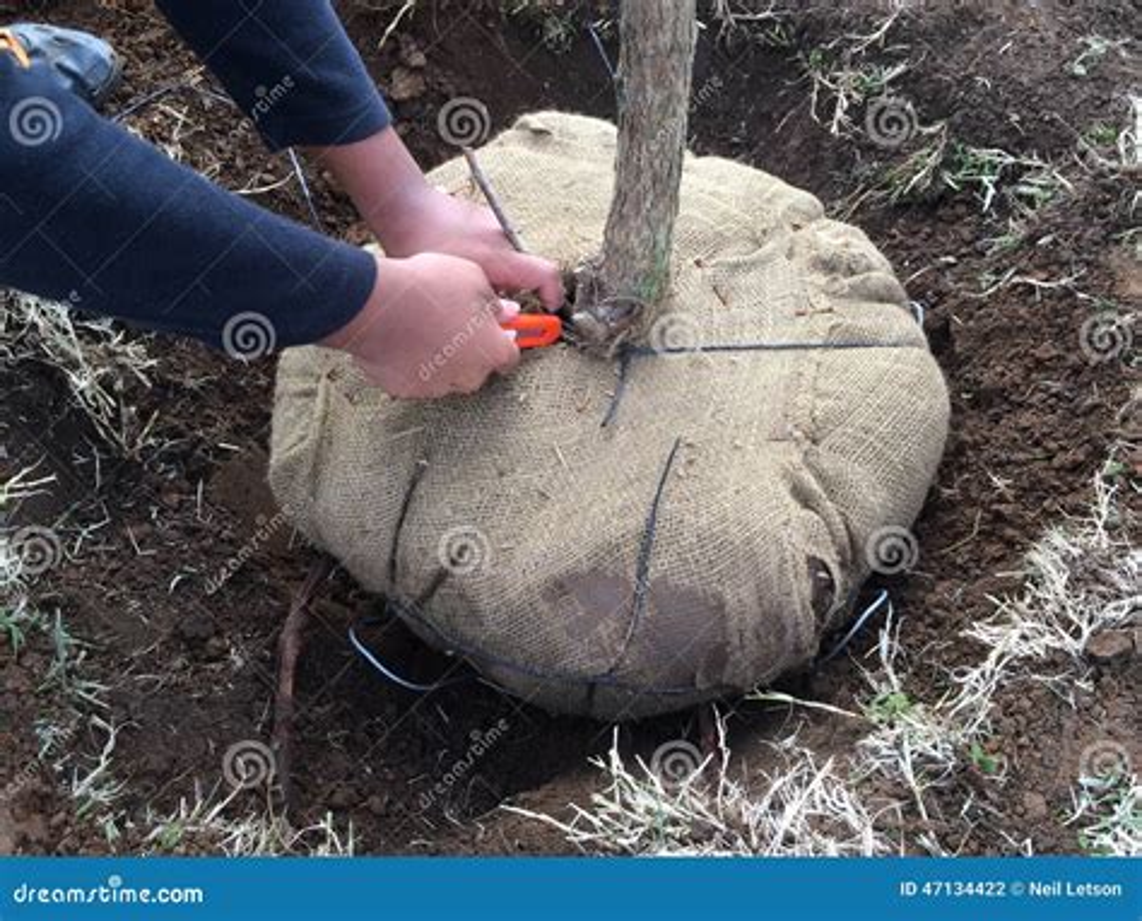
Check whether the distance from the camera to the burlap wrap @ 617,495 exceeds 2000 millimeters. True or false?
False.
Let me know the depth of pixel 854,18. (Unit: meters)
1.78 meters.
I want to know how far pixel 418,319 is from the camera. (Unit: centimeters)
130 centimeters.
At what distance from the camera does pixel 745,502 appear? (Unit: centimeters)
138 centimeters.
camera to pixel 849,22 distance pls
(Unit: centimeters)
178 centimeters.
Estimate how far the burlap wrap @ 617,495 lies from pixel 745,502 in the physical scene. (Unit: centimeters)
8 centimeters.
